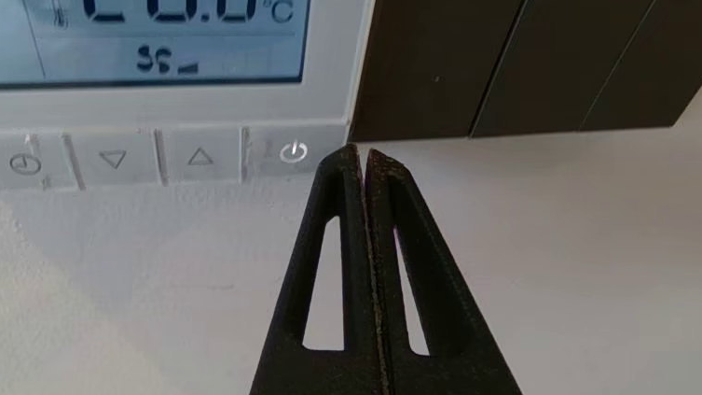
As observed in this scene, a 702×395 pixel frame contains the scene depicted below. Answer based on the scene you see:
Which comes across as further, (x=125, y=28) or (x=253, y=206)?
(x=253, y=206)

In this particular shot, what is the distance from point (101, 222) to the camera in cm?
14.4

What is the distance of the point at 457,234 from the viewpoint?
17.8 cm

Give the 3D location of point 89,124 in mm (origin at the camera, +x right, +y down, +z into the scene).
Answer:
(-45, -13, 102)

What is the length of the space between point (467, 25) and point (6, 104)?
0.079 m

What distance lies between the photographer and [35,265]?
0.492 ft

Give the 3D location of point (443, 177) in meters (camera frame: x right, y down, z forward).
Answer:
(0.024, -0.005, 0.158)

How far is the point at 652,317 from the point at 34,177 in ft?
0.775

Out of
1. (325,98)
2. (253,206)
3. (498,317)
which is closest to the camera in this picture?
(325,98)

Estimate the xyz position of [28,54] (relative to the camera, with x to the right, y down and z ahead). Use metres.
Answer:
(-0.049, -0.022, 0.089)

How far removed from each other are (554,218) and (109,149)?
0.129 m

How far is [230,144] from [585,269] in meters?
0.146

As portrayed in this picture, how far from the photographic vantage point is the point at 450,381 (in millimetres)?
80

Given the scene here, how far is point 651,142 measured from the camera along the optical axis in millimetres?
166

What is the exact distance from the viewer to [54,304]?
6.44 inches

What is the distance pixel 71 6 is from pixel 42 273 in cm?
9.2

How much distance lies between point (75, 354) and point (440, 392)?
14.4cm

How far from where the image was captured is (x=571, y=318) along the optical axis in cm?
23.6

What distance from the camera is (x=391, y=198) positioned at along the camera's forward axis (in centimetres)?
11.5

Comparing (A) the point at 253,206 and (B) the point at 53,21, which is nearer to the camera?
(B) the point at 53,21

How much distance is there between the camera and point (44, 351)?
178mm

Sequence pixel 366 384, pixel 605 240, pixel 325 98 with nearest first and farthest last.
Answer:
pixel 366 384, pixel 325 98, pixel 605 240

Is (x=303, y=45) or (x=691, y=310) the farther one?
(x=691, y=310)
